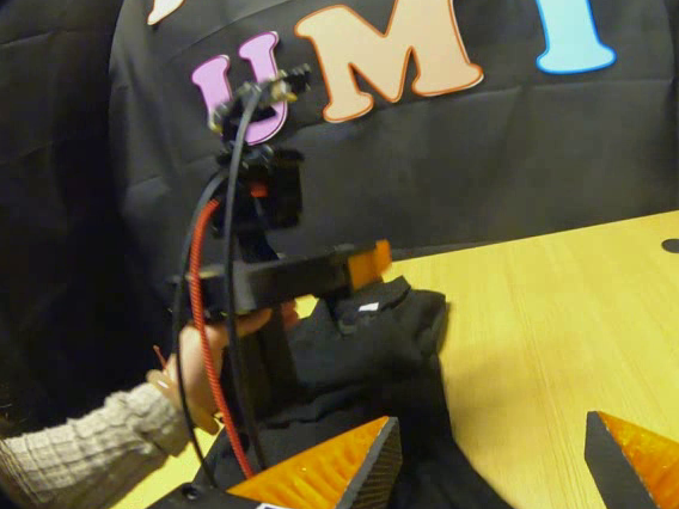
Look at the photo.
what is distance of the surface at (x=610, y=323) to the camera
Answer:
~39.4 cm
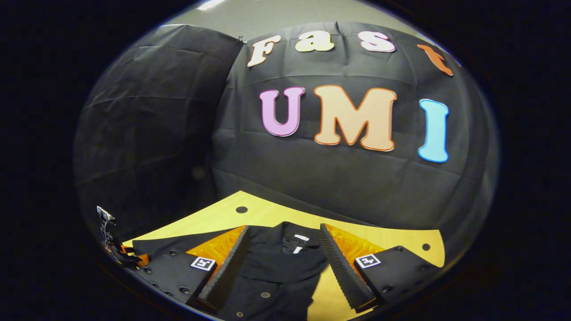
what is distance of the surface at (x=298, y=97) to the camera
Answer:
~62.0 cm
